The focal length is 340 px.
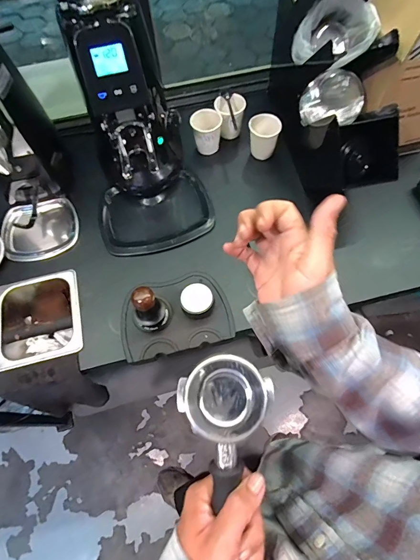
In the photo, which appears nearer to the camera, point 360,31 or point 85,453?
point 360,31

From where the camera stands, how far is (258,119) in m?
0.767

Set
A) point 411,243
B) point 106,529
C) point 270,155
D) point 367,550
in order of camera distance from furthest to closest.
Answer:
1. point 106,529
2. point 270,155
3. point 411,243
4. point 367,550

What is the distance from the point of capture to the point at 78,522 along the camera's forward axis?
130.3 cm

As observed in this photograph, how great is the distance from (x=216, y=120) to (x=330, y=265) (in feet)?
1.983

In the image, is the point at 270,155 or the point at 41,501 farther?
the point at 41,501

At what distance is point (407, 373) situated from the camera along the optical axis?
1.014 feet

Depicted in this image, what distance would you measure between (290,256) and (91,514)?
1.455 m

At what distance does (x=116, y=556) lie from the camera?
1.260m

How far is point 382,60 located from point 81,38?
500 millimetres

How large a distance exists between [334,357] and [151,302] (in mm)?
349

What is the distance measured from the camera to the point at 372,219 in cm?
70.6

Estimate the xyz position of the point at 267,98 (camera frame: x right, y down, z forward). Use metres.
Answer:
(0.147, -0.468, 0.884)

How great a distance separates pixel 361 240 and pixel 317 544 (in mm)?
546

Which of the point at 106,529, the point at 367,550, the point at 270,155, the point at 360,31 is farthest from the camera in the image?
the point at 106,529

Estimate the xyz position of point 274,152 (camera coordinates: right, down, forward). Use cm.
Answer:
(15.1, -29.6, 80.0)

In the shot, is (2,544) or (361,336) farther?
(2,544)

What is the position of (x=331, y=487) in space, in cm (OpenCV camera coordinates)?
(12.5, 21.4, 35.3)

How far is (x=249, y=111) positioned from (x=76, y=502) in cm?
150.7

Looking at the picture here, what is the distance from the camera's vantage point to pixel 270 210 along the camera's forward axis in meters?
0.309

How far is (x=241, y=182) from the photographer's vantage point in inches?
30.97

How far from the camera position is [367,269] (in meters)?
0.680

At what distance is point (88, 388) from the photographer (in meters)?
0.683
